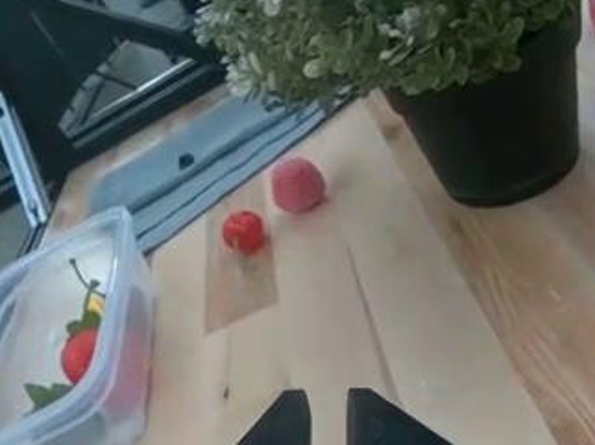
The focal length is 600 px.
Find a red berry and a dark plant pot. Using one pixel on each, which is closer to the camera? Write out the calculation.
Red berry: at (69, 359), depth: about 30.6 cm
Dark plant pot: at (496, 128), depth: about 24.9 cm
Comparison: 24.9 < 30.6
Answer: dark plant pot
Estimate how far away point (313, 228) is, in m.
0.352
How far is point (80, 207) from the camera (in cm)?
58.0
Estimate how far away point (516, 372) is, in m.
0.218
